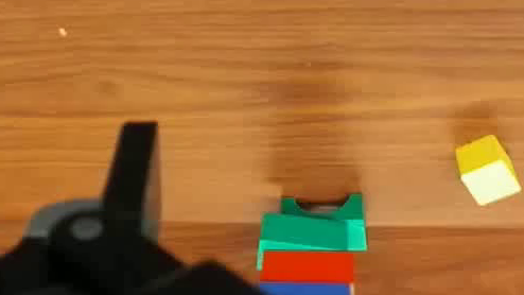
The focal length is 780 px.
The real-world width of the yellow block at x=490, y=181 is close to 3.3 cm.
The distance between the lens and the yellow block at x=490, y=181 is 51.8 cm.
